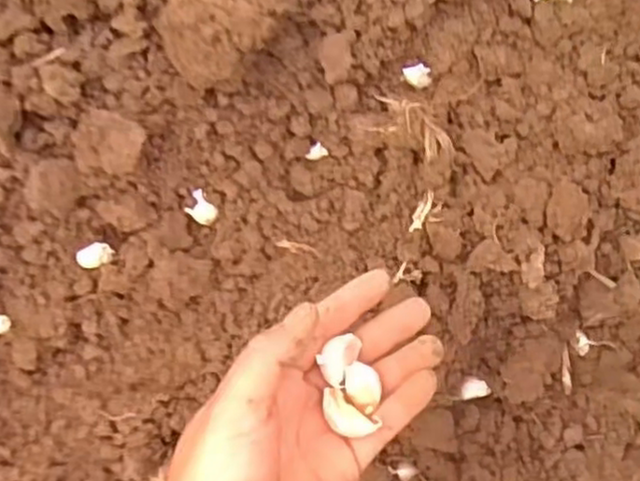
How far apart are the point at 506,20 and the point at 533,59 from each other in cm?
3.2

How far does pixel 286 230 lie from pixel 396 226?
7.3 centimetres

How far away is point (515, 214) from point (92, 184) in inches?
10.33

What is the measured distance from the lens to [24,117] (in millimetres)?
455

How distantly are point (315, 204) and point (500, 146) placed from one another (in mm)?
126

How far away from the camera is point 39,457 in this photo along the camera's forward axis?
47.6 cm

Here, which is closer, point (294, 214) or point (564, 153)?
point (564, 153)

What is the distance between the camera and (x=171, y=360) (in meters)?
0.465

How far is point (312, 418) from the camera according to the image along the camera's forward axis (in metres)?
0.347

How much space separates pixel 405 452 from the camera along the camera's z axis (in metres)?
0.515

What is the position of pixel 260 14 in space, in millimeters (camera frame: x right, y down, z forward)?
(-31, -122, 390)

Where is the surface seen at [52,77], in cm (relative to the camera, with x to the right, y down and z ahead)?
(-15.1, -9.4, 43.4)

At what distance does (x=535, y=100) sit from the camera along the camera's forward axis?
450 mm

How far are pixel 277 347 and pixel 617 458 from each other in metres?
0.294

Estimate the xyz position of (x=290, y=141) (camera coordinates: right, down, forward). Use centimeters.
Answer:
(-1.8, -6.5, 47.1)

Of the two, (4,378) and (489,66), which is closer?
(489,66)

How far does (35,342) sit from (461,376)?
0.283 metres

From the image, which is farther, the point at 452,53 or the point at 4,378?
the point at 4,378

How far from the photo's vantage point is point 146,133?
449 mm

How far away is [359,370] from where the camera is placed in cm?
34.8

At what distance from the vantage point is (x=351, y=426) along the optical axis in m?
0.341
